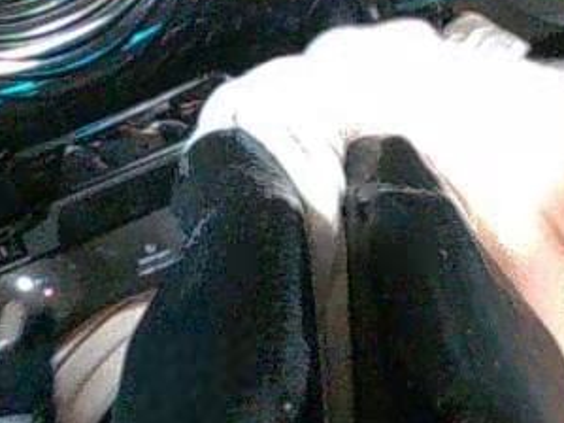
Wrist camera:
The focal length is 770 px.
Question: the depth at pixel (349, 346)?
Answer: Around 76 millimetres

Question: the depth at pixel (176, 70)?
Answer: Around 687 millimetres

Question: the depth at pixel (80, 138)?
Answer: Around 745 millimetres

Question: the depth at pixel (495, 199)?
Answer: Around 99 millimetres

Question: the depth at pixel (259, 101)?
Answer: Around 97 millimetres

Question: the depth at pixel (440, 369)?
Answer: Around 64 millimetres

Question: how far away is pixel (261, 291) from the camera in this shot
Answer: Around 67 millimetres

